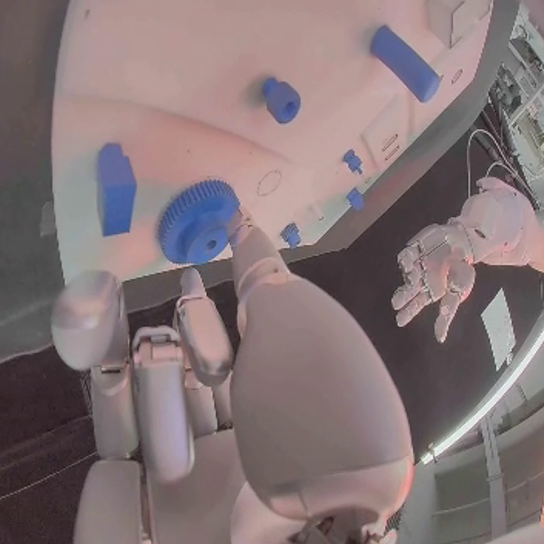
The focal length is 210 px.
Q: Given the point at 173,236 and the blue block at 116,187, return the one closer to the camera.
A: The blue block at 116,187
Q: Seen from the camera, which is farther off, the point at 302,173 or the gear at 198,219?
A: The point at 302,173
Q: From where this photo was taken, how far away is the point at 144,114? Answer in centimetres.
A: 6.6cm
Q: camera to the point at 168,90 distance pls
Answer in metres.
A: 0.056m
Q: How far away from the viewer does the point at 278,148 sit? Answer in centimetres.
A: 11.9cm
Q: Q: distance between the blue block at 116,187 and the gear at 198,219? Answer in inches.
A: 2.4in
